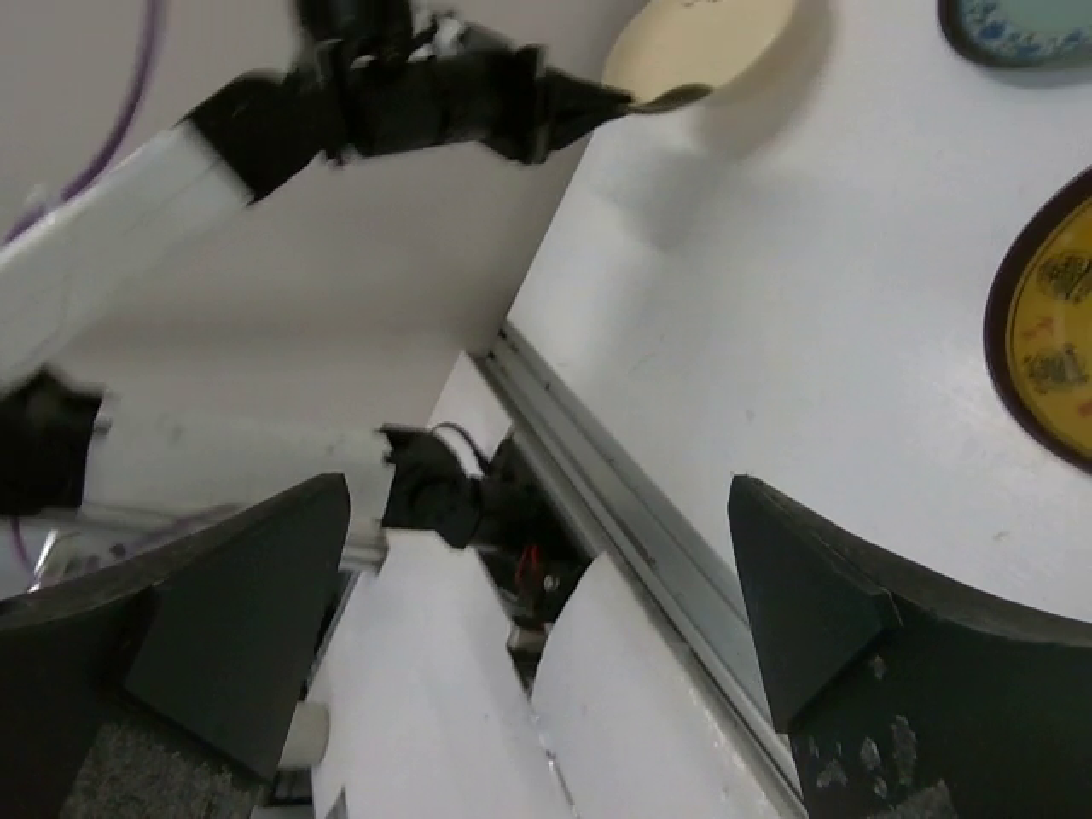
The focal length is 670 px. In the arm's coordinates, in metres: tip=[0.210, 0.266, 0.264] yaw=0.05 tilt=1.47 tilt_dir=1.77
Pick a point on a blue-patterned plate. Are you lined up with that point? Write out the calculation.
Blue-patterned plate: pixel (995, 33)
Where the gripper would land if it went straight down: (1033, 623)
Offset right in the picture ≈ 0.080 m (as if seen from straight overhead; perspective puts the point's pixel left of the landing spot)
Offset up in the picture ≈ 0.284 m
Picture right, in the arm's axes = (cos(yaw), sin(yaw)) = (cos(0.05), sin(0.05)) = (0.999, 0.050)
Picture up, in the arm's axes = (-sin(yaw), cos(yaw)) = (-0.050, 0.999)
Move = offset right · picture right + offset up · picture up = 0.080 · (0.999, 0.050) + 0.284 · (-0.050, 0.999) = (0.066, 0.288) m
Goal = tip + move = (0.210, 0.266) + (0.066, 0.288) = (0.276, 0.554) m
Distance to move = √(0.066² + 0.288²) = 0.295 m
Lined up (within 0.02 m)? 0.295 ≥ 0.02, so no
